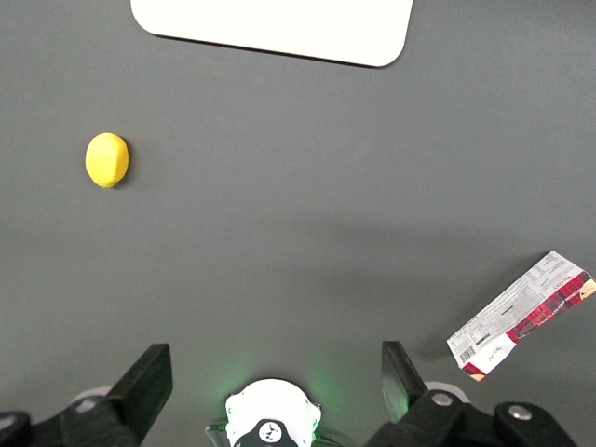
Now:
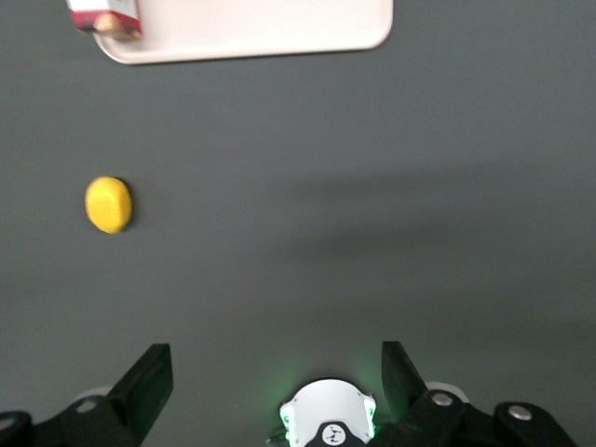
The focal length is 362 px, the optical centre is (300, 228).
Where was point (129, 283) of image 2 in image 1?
[108, 241]
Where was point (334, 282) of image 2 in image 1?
[305, 282]
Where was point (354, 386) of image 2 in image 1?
[303, 393]
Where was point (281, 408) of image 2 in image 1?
[228, 399]
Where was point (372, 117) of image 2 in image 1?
[370, 130]
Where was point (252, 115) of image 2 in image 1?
[259, 105]
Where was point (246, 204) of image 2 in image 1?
[236, 187]
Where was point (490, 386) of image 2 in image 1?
hidden
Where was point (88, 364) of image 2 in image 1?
[48, 314]
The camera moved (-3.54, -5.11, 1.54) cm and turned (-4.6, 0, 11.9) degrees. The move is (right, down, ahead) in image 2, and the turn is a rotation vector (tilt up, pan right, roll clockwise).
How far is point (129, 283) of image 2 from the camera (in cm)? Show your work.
Match in image 1: (108, 241)
Lens distortion: small
Without the rotation = (108, 241) rotated by (4.6, 0, -11.9) degrees = (113, 251)
Parallax in y = 251 − 283 = -32 px
Pixels from centre = 251 − 228 = 23 px
Depth = (focal length × move down − pixels from centre × move ahead) / parallax = (362 × (-5.11) − 23 × 1.54) / (-32) = (-1849.82 − 35.42) / (-32) = -1885.24 / (-32) = 58.9 cm
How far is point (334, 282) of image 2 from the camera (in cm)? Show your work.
Match in image 1: (305, 282)
Lens distortion: small
Without the rotation = (305, 282) rotated by (4.6, 0, -11.9) degrees = (313, 251)
Parallax in y = 251 − 282 = -31 px
Pixels from centre = 251 − 228 = 23 px
Depth = (focal length × move down − pixels from centre × move ahead) / parallax = (362 × (-5.11) − 23 × 1.54) / (-31) = (-1849.82 − 35.42) / (-31) = -1885.24 / (-31) = 60.8 cm
